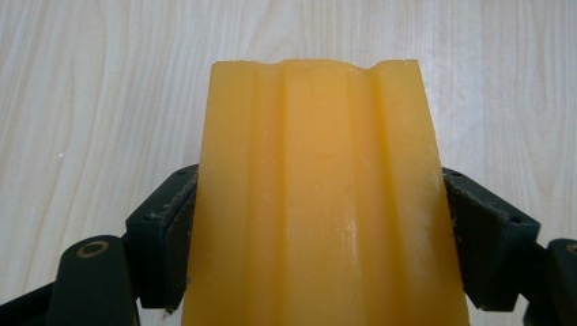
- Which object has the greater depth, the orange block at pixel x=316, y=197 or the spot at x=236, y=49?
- the spot at x=236, y=49
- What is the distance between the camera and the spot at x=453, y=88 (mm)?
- 189 mm
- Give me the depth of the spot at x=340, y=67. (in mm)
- 89 mm
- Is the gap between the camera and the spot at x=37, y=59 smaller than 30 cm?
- yes
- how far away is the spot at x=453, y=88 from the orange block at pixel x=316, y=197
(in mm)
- 160 mm
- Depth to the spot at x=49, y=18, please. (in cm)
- 20.4 cm
